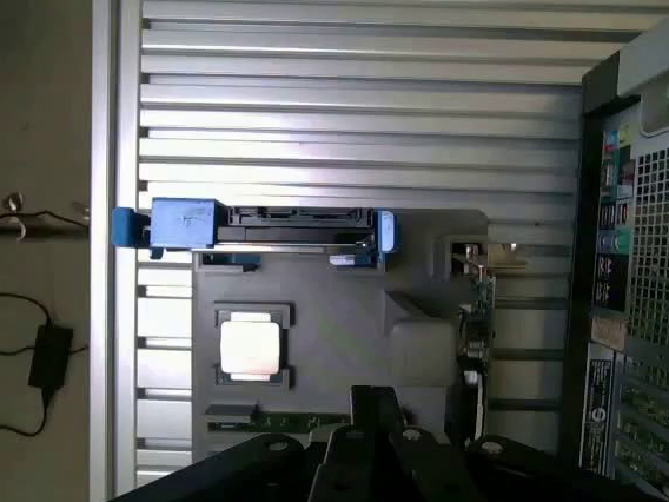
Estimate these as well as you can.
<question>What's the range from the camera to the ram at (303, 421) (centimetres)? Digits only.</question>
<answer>34.1</answer>
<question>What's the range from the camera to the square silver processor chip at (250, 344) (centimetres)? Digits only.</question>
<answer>32.9</answer>
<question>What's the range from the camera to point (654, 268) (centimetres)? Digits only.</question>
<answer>26.2</answer>
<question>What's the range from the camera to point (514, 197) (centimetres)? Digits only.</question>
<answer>34.7</answer>
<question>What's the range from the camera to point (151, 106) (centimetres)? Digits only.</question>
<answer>35.5</answer>
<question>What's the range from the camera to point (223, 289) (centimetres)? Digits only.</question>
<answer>34.3</answer>
